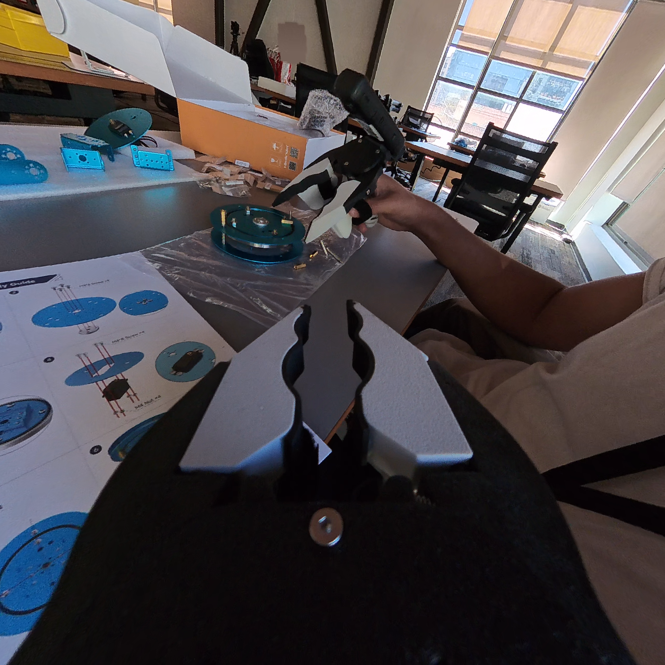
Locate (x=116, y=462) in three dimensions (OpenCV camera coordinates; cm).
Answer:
(-11.7, 7.0, 15.0)

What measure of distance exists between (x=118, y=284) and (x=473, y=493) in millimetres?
305

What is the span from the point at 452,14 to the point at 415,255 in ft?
21.791

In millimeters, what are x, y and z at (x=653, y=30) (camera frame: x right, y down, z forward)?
(4244, -3987, 3686)

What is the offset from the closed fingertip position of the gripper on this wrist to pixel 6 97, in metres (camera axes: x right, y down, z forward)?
(-1.009, -0.712, 0.711)

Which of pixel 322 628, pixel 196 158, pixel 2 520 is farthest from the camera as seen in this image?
pixel 196 158

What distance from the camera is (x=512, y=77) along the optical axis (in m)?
4.567

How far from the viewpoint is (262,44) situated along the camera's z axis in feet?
11.521

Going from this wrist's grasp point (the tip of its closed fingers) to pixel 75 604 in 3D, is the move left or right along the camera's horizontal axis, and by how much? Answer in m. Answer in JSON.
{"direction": "left", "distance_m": 0.041}

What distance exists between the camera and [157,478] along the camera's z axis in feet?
0.199

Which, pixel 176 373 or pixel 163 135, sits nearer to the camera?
pixel 176 373

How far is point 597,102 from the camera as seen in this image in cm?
420.1

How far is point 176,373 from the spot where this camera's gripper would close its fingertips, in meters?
0.128

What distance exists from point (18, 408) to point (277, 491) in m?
0.154

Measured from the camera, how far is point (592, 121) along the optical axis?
430.8cm

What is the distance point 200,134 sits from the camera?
1.954ft

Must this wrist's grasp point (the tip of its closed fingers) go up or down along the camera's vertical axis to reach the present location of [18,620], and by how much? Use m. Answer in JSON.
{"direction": "down", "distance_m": 0.123}

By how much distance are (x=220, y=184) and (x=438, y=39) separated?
660.2 centimetres

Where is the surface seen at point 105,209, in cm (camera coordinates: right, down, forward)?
(-28.0, -15.2, 34.3)

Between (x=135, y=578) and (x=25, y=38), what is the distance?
1.799 m

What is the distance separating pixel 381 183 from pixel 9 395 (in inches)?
16.60

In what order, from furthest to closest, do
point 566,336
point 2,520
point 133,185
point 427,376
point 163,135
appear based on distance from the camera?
point 163,135
point 133,185
point 566,336
point 2,520
point 427,376

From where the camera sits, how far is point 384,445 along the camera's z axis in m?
0.068

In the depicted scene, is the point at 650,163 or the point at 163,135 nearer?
the point at 163,135

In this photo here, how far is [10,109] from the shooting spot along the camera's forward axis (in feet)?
2.907

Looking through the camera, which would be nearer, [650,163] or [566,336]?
[566,336]

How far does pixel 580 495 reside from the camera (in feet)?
0.640
